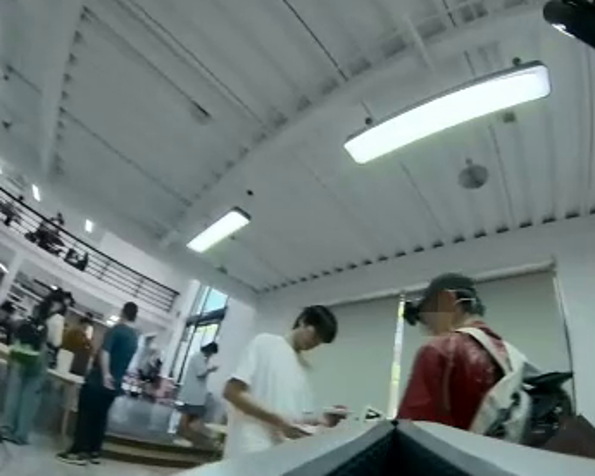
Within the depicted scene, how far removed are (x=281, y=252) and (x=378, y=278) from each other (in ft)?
4.368

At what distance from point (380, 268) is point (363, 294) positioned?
1.283 feet

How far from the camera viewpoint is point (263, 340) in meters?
1.226

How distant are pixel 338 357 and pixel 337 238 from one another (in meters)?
1.493

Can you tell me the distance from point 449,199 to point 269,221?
192.8cm

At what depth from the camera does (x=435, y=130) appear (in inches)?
50.96

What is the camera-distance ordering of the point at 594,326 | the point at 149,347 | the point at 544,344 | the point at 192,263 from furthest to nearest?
the point at 149,347
the point at 192,263
the point at 544,344
the point at 594,326

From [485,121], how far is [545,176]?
0.734 metres

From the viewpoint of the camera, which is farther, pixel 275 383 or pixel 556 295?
pixel 556 295

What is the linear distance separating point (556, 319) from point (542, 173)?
4.319 ft

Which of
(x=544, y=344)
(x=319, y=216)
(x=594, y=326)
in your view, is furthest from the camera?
(x=319, y=216)

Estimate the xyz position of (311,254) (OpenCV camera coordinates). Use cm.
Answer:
(17.2, 20.9, 343.2)

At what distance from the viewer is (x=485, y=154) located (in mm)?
1596

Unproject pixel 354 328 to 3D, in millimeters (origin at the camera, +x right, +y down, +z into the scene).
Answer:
(677, 1136, 3090)

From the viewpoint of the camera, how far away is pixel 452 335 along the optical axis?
0.510m

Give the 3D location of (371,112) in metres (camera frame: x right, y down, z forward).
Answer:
(0.460, -0.880, 1.716)

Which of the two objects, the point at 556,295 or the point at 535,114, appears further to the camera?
the point at 556,295

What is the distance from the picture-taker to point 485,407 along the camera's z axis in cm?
34.9

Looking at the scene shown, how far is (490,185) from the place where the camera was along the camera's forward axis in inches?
69.46

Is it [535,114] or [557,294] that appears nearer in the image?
[535,114]

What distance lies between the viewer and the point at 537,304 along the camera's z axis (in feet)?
5.355

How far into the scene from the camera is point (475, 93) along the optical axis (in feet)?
3.456

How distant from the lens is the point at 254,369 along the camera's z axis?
1.098 meters
